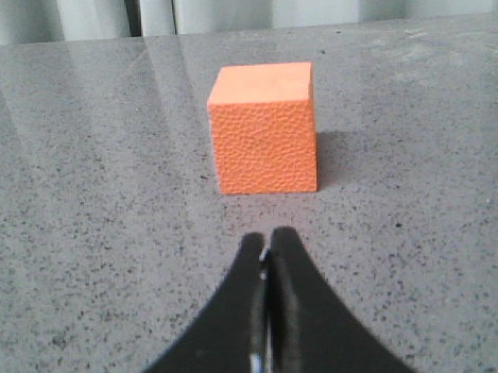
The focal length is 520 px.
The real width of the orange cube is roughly 0.058 metres.
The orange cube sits 0.285 metres from the camera.
